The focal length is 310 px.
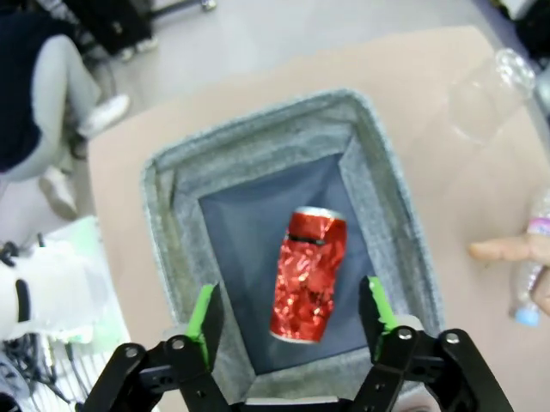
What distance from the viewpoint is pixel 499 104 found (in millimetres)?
309

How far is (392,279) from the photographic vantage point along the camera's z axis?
0.305 m

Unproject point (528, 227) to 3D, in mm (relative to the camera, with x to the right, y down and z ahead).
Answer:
(317, 18, 299)

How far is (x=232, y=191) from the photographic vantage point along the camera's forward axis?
34.0 cm

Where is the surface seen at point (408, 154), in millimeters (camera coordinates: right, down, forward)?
(154, -67, 335)

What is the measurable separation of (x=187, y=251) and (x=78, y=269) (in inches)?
10.41

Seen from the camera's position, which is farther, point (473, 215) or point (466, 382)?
point (473, 215)

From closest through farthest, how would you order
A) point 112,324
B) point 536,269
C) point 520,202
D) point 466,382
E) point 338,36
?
1. point 466,382
2. point 536,269
3. point 520,202
4. point 112,324
5. point 338,36

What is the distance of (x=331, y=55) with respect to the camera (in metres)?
0.360

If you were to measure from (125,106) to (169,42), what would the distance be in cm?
42.3

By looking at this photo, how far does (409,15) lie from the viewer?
4.342 feet

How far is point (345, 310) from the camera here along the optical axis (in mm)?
311

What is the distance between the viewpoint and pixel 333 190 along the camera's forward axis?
329mm

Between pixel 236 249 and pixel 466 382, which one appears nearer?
pixel 466 382

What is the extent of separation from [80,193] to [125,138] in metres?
1.132

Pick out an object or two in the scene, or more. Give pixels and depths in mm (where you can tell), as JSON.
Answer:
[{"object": "basket", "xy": [248, 137], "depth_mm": 314}, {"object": "red can", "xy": [308, 274], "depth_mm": 282}, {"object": "clear cup", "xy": [490, 90]}, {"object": "table", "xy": [429, 76], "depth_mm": 345}, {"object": "bottle", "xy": [526, 282], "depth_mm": 277}]

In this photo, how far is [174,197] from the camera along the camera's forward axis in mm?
337

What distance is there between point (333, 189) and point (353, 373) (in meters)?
0.197
